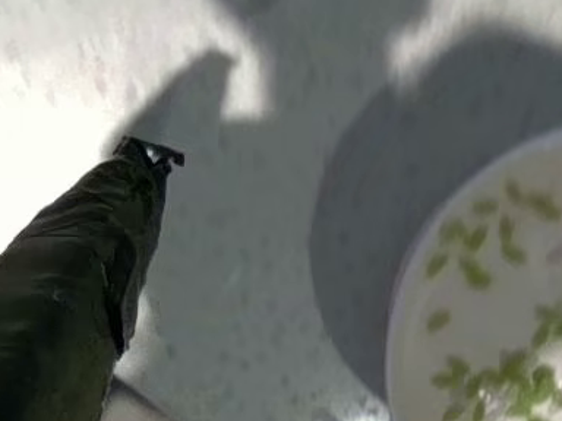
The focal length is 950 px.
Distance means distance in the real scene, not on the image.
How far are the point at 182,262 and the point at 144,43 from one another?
59mm

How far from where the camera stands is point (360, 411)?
277mm

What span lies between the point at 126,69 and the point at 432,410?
0.413 feet

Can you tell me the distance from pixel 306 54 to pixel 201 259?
6.3cm

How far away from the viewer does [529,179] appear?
0.860 ft

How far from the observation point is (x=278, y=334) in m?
0.271

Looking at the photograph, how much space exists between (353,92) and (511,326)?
0.264 ft

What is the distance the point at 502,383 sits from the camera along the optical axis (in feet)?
0.890

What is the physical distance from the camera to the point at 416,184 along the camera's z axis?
0.271 meters

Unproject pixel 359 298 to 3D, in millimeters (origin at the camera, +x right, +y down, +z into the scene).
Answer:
(23, 25, 273)

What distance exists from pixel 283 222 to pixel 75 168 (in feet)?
0.184

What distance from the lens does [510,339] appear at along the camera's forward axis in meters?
0.269

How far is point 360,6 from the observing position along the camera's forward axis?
263 millimetres

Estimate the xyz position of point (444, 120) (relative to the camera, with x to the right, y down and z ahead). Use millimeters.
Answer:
(47, -26, 269)

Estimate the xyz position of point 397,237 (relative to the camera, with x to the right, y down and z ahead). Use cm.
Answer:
(3.4, 0.8, 27.2)

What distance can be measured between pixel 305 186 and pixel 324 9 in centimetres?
4.8

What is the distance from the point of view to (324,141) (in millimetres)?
266

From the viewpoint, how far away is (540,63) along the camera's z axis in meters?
0.271
